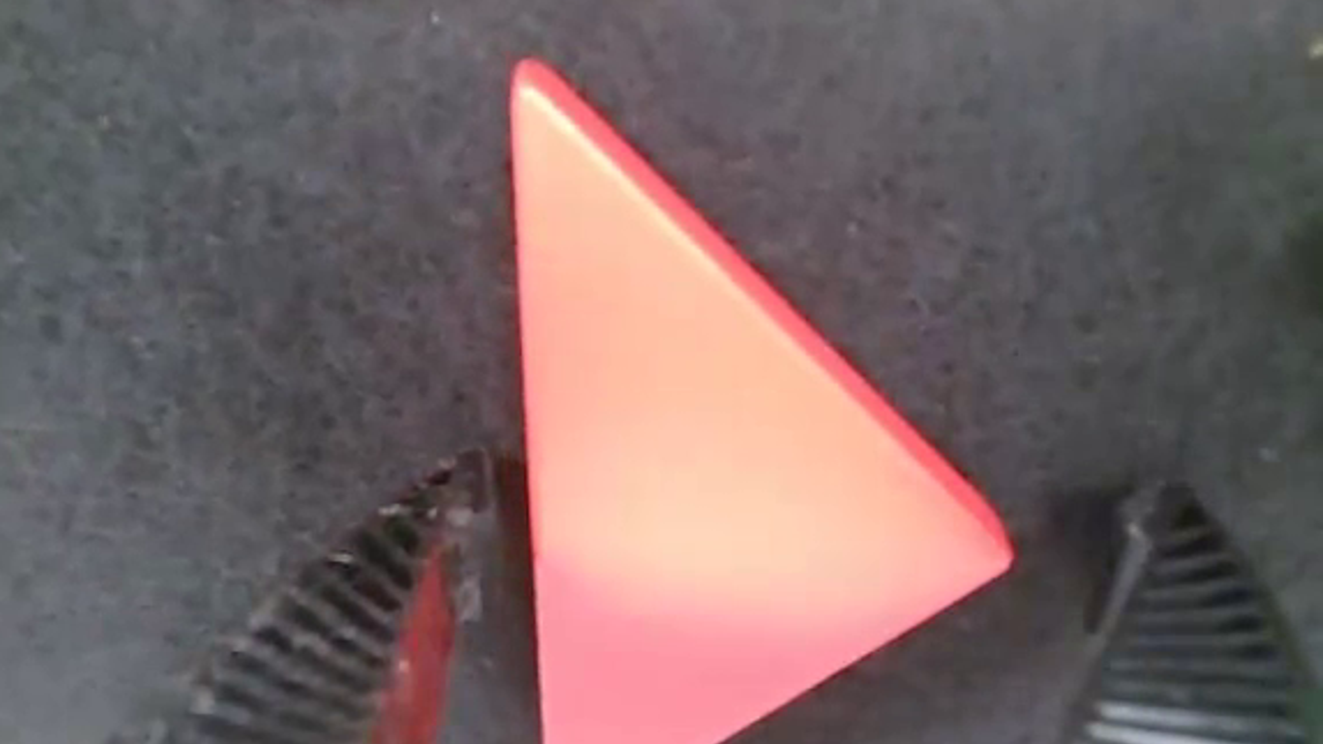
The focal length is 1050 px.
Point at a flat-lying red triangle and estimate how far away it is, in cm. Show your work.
Location: (746, 523)
Endpoints: (527, 449), (909, 429)
Size in the image = √((909 − 527)² + (449 − 429)²) = 383 px
Real size ≈ 4.1 cm
Distance from the camera = focal length × real size / size in the image = 1050 × 4.1 / 383 = 11.2 cm
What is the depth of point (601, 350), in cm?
10.9
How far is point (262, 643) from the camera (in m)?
0.093
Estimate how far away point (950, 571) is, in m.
0.115
